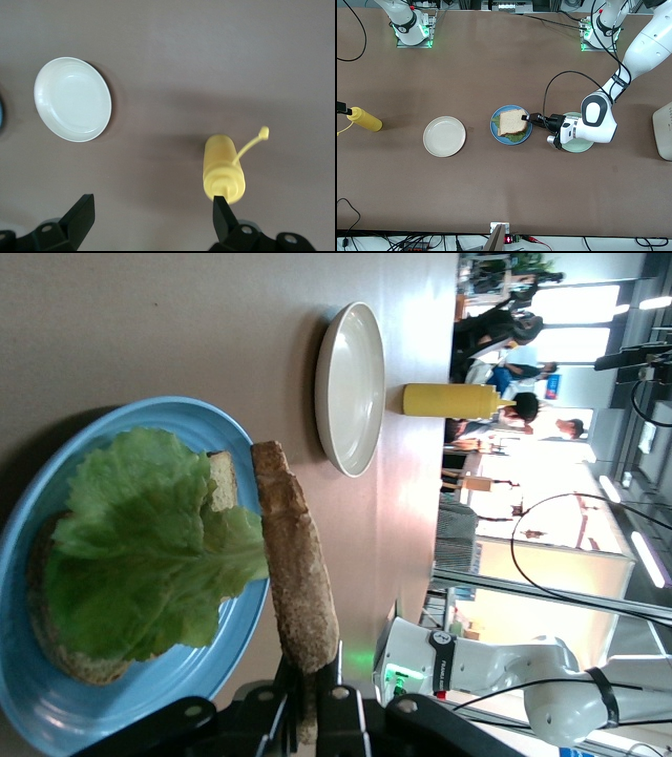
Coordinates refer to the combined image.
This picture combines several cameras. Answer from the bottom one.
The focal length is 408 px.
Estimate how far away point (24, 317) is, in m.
0.17
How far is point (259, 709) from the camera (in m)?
0.11
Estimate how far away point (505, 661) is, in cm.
85.2
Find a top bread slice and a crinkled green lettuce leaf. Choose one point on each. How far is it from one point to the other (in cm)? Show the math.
Top bread slice: at (297, 577), depth ≈ 12.7 cm
Crinkled green lettuce leaf: at (147, 542), depth ≈ 20.5 cm
Gap in the image plane ≈ 8.4 cm
Depth gap = 20.5 - 12.7 = 7.8 cm
Straight-line distance = √(gap in the image plane² + depth gap²) = √(8.4² + 7.8²) = 11.5 cm
